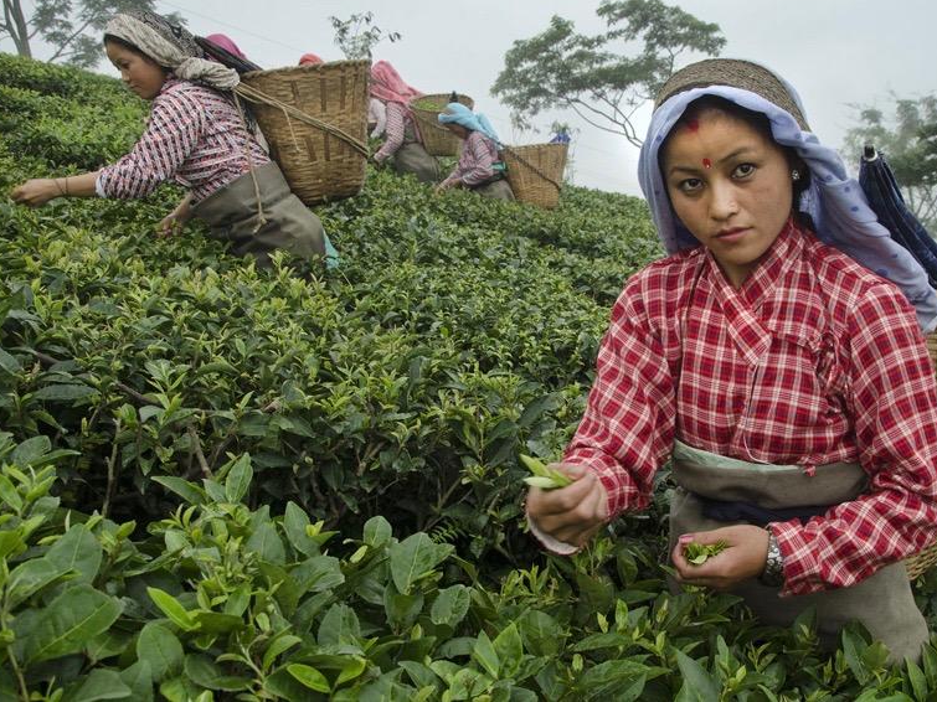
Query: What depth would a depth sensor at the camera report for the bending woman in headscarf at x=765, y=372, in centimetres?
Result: Close to 105.0cm.
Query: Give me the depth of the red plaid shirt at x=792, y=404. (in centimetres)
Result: 103.8cm, roughly.
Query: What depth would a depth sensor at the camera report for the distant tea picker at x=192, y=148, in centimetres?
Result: Depth: 213.2cm.
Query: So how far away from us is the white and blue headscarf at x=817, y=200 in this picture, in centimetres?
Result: I'd say 110.2cm.
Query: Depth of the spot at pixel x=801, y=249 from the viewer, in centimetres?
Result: The camera is 109.8cm from the spot at pixel x=801, y=249.
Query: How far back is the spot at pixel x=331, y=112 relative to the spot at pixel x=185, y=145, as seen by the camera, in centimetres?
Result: Depth difference is 36.3cm.
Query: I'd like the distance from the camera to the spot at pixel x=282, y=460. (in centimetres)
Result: Looks like 115.4cm.
